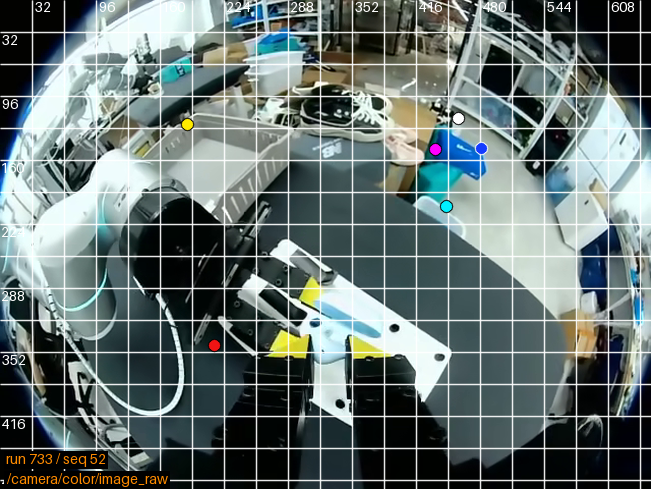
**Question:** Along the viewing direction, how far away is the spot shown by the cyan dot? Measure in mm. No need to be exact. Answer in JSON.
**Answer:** {"answer_mm": 1304}

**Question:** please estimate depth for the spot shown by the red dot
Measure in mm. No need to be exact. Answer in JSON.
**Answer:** {"answer_mm": 256}

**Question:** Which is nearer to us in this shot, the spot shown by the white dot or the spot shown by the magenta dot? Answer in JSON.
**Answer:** {"answer": "spot shown by the magenta dot"}

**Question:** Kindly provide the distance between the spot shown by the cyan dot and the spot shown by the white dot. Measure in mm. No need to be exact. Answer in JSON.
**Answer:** {"answer_mm": 1681}

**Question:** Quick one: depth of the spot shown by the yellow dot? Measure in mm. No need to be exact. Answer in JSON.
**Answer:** {"answer_mm": 385}

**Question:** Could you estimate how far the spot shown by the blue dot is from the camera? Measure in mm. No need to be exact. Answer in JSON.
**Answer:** {"answer_mm": 1677}

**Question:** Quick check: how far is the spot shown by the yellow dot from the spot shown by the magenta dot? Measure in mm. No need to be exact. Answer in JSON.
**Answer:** {"answer_mm": 1194}

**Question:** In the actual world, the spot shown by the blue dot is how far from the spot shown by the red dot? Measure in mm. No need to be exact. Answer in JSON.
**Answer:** {"answer_mm": 2635}

